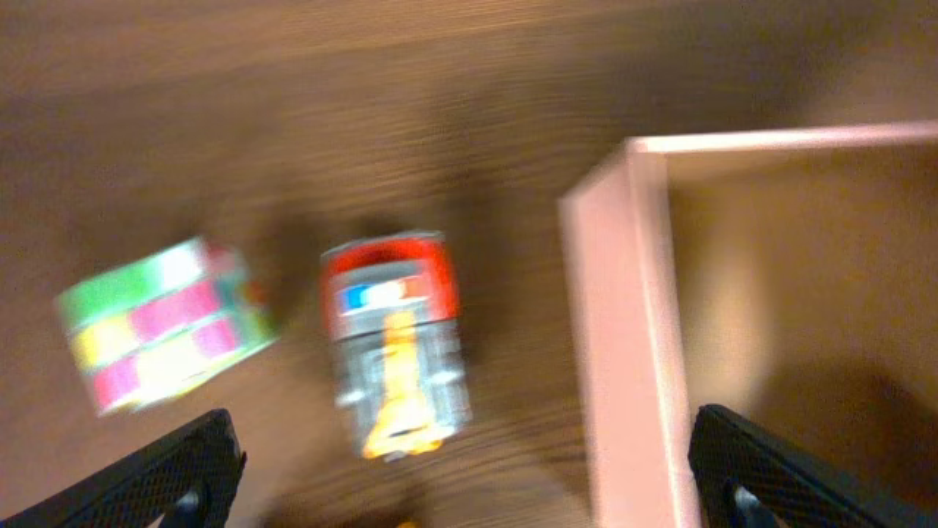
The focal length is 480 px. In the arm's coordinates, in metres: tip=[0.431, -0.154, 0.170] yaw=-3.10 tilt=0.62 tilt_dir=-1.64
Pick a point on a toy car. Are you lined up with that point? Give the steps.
Toy car: pixel (393, 345)
Going straight down, the gripper lands at: (448, 383)
Offset right in the image ~ -0.023 m
Offset up in the image ~ 0.016 m
Image right, in the arm's axes = (cos(yaw), sin(yaw)) = (cos(-3.10), sin(-3.10)) = (-0.999, -0.042)
Image up, in the arm's axes = (-sin(yaw), cos(yaw)) = (0.042, -0.999)
Move = offset right * image right + offset up * image up = -0.023 * (-0.999, -0.042) + 0.016 * (0.042, -0.999) = (0.024, -0.015) m
Goal = tip + move = (0.431, -0.154) + (0.024, -0.015) = (0.455, -0.169) m
Distance to move = sqrt(0.024**2 + (-0.015)**2) = 0.028 m
Lined up (within 0.02 m)? 0.028 >= 0.02, so no
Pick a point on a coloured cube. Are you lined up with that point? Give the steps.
Coloured cube: pixel (161, 323)
Going straight down, the gripper lands at: (448, 383)
Offset right in the image ~ -0.125 m
Offset up in the image ~ 0.024 m
Image right, in the arm's axes = (cos(yaw), sin(yaw)) = (cos(-3.10), sin(-3.10)) = (-0.999, -0.042)
Image up, in the arm's axes = (-sin(yaw), cos(yaw)) = (0.042, -0.999)
Move = offset right * image right + offset up * image up = -0.125 * (-0.999, -0.042) + 0.024 * (0.042, -0.999) = (0.126, -0.019) m
Goal = tip + move = (0.431, -0.154) + (0.126, -0.019) = (0.557, -0.173) m
Distance to move = sqrt(0.126**2 + (-0.019)**2) = 0.127 m
Lined up (within 0.02 m)? 0.127 >= 0.02, so no
